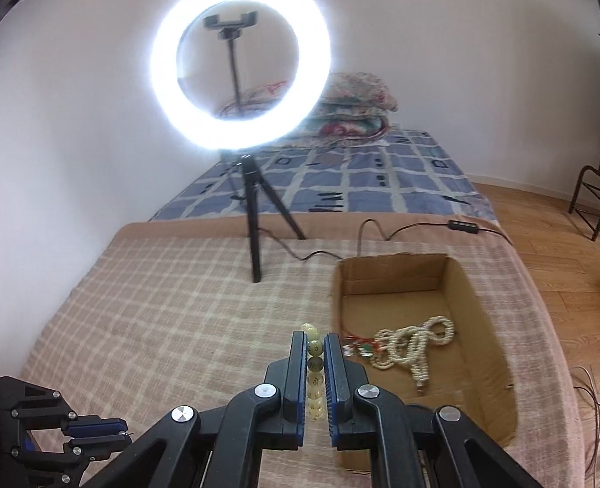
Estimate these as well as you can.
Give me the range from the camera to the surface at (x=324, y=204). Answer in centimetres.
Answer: Around 65.2 centimetres.
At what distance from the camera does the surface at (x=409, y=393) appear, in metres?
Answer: Around 0.235 metres.
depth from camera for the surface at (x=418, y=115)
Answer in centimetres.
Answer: Around 131.0 centimetres.
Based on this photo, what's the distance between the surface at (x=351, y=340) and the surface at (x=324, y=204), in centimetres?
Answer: Around 40.8 centimetres.
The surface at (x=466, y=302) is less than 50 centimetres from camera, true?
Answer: Yes.
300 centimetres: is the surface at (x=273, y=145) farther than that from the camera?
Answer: No.
